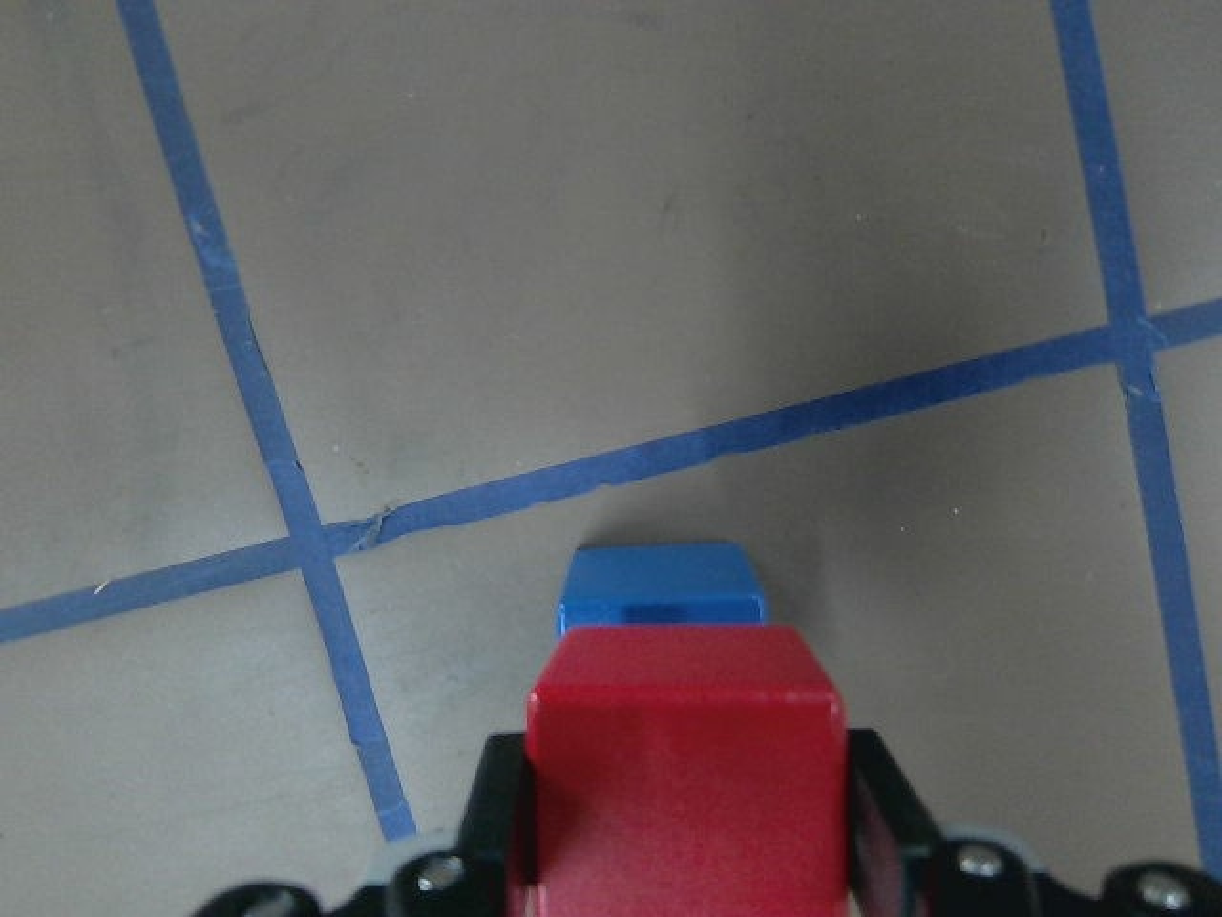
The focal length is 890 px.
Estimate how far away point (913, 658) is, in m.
0.256
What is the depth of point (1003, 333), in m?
0.241
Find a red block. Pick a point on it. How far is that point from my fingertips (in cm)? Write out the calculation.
Where the fingertips would meet: pixel (680, 778), depth: about 16.0 cm
Red block: pixel (684, 746), depth: about 14.2 cm
Forward = object depth - fingertip depth = 14.2 - 16.0 = -1.8 cm
Right of the fingertips: about -0.1 cm
Down from the fingertips: about -1.2 cm
Straight-line distance = sqrt(forward^2 + right^2 + down^2) = sqrt((-1.8)^2 + (-0.1)^2 + (-1.2)^2) = 2.2 cm
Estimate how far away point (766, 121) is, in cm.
23.4
